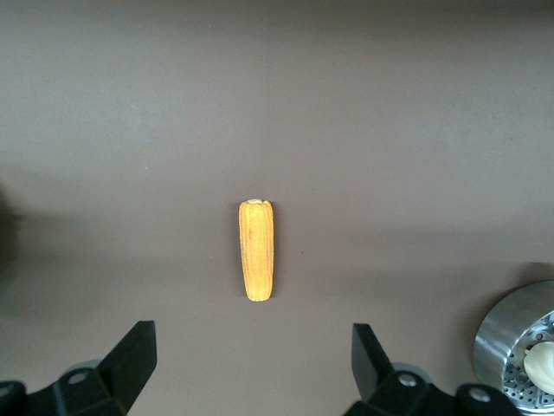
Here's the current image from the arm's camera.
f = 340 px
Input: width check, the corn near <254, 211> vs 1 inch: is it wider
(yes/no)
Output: yes
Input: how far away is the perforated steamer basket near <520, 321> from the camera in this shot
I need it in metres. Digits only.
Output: 0.475
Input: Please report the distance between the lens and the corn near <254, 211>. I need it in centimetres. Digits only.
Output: 48.5
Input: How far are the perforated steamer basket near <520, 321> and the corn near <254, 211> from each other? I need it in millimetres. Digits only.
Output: 412
